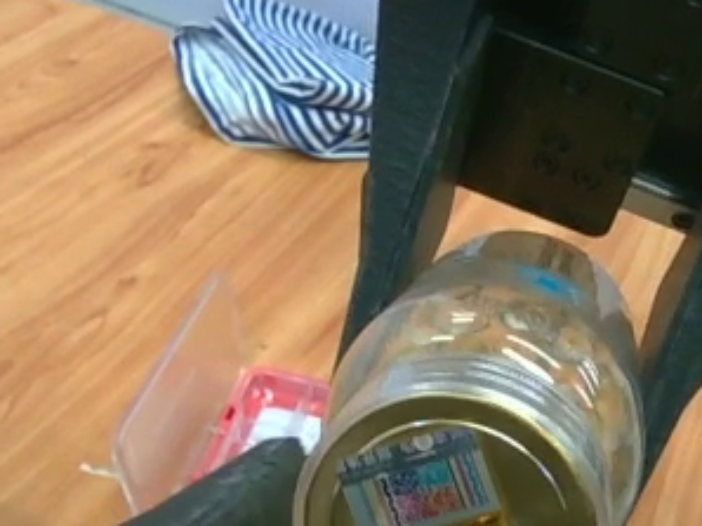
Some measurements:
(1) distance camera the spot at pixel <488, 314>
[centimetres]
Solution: 13.2 centimetres
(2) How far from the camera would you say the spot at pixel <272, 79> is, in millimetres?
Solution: 669 millimetres
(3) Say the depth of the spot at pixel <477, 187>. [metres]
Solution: 0.221 metres
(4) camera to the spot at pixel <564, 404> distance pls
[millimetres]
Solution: 114 millimetres
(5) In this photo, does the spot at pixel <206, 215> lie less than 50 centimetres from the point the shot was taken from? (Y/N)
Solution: N
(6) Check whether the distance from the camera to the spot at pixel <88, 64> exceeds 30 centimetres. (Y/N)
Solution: Y
